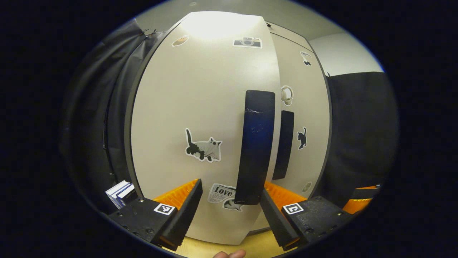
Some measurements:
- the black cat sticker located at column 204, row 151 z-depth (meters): 0.147
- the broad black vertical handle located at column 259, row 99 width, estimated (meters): 0.030
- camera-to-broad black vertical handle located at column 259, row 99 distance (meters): 0.107
